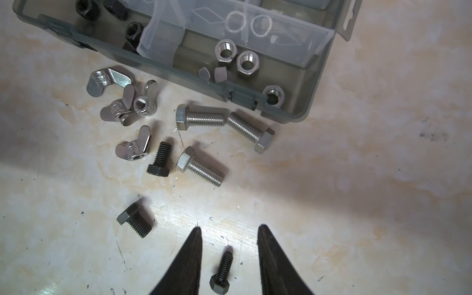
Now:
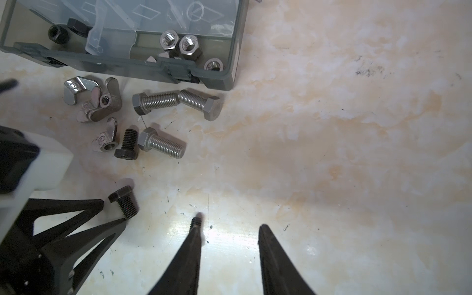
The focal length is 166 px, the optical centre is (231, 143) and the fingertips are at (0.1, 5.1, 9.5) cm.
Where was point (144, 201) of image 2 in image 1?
[170, 222]
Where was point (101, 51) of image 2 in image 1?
[151, 51]
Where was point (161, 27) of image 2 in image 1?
[218, 33]
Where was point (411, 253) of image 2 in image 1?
out of view
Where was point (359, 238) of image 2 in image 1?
out of view
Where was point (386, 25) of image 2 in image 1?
[459, 92]
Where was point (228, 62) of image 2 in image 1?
[304, 106]
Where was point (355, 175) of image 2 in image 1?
[399, 239]
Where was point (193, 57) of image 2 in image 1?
[249, 77]
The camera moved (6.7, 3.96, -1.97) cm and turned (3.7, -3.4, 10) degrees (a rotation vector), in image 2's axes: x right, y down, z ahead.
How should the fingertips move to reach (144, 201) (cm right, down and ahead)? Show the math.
In image 1: (170, 222)
Lens distortion: small
Corrected for the turn = (170, 222) rotated by (-3.7, 3.4, -10) degrees = (195, 243)
Shift in x = 195 − 144 = 51 px
Pixels from centre = 195 − 231 = -36 px
Depth = (focal length × move right − pixels from centre × move ahead) / shift = (166 × 6.7 − (-36) × (-1.97)) / 51 = (1112.2 − 70.92) / 51 = 1041.28 / 51 = 20.4 cm
Right of the camera ≈ -10.7 cm
Down from the camera ≈ 6.7 cm
From the fingertips = (right, down, depth) − fingertips = (-10.7, 6.7, 20.4) − (0.1, 5.1, 9.5) = (-10.8, 1.6, 10.9) cm
Between the fingers? no
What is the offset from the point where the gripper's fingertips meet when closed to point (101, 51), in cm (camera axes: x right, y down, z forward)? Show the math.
In image 1: (151, 51)
Lens distortion: small
Corrected for the turn = (151, 51) rotated by (-3.7, 3.4, -10) degrees = (152, 80)
Shift in x = 152 − 101 = 51 px
Pixels from centre = 152 − 231 = -79 px
Depth = (focal length × move right − pixels from centre × move ahead) / shift = (166 × 6.7 − (-79) × (-1.97)) / 51 = (1112.2 − 155.63) / 51 = 956.57 / 51 = 18.8 cm
Right of the camera ≈ -14.7 cm
Down from the camera ≈ -9.8 cm
From the fingertips = (right, down, depth) − fingertips = (-14.7, -9.8, 18.8) − (0.1, 5.1, 9.5) = (-14.8, -14.9, 9.3) cm
Between the fingers? no
